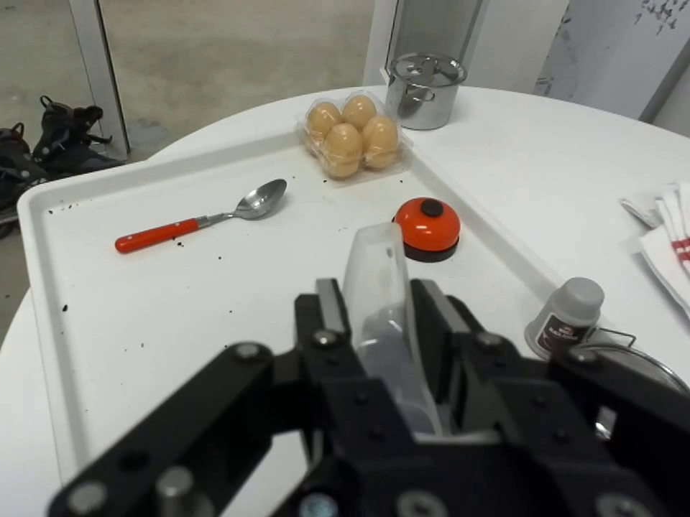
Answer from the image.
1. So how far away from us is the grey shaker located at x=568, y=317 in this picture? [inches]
Its depth is about 16.2in.
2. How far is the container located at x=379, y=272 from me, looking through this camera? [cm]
I'd say 18.9cm.
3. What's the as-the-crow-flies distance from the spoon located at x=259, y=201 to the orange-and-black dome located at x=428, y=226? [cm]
Around 17.7cm.
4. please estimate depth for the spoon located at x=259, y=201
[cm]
56.6cm, roughly.
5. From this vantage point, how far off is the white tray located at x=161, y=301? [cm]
Roughly 49.9cm.
